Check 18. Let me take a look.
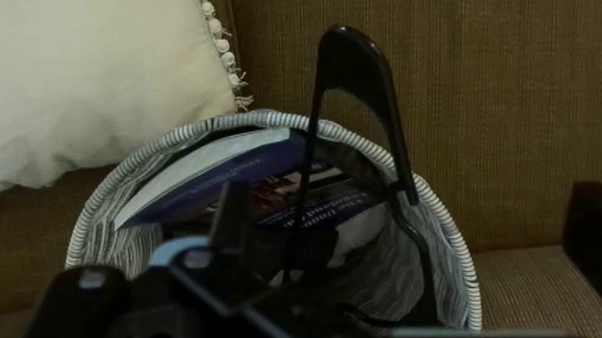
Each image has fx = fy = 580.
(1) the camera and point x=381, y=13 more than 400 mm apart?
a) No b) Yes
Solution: b) Yes
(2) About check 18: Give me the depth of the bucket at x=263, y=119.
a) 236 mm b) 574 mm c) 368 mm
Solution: c) 368 mm
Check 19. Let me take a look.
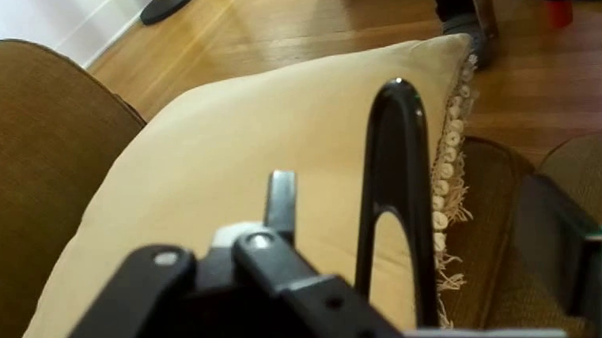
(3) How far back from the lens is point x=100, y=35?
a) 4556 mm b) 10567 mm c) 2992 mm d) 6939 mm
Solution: c) 2992 mm
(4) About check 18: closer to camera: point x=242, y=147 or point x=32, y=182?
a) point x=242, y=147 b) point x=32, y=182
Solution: a) point x=242, y=147
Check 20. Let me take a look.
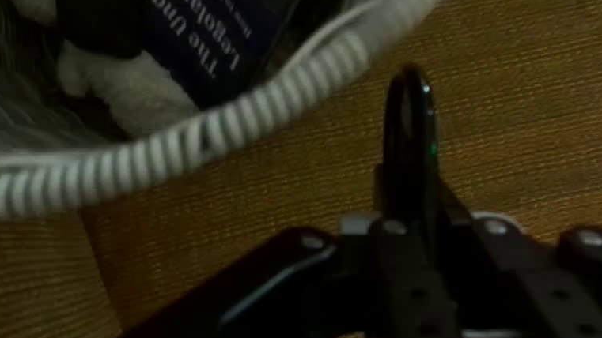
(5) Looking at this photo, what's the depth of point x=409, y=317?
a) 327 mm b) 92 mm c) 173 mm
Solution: b) 92 mm
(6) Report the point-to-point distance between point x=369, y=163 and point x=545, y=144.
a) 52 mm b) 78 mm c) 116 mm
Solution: c) 116 mm
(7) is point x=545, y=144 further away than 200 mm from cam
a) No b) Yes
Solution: b) Yes
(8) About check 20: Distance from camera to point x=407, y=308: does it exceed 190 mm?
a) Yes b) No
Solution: b) No
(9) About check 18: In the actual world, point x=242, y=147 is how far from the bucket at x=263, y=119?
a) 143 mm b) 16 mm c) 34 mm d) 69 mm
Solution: c) 34 mm
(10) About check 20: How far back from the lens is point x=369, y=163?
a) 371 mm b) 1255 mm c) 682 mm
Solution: a) 371 mm
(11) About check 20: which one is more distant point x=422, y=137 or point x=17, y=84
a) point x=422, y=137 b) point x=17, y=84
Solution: b) point x=17, y=84
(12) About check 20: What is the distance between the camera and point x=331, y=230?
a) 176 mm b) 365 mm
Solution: b) 365 mm
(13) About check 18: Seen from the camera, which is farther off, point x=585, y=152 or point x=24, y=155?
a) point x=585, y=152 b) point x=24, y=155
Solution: a) point x=585, y=152
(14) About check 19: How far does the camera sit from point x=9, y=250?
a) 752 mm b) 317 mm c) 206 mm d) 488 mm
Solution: a) 752 mm
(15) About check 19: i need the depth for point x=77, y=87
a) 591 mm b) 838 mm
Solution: b) 838 mm
